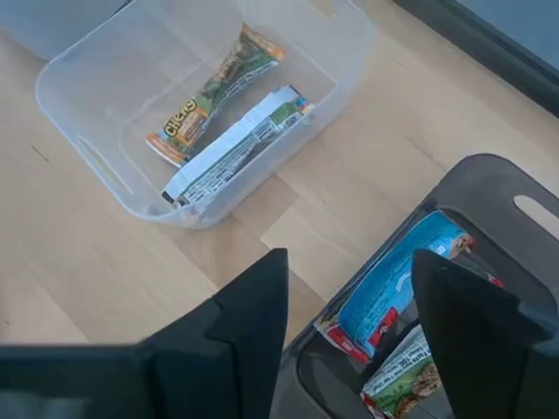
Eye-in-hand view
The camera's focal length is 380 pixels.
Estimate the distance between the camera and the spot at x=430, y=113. ~308 millimeters
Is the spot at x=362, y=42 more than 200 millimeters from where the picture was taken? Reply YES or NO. YES
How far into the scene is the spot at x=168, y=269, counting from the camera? ~296 millimeters
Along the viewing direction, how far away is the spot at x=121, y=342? ~285 millimeters
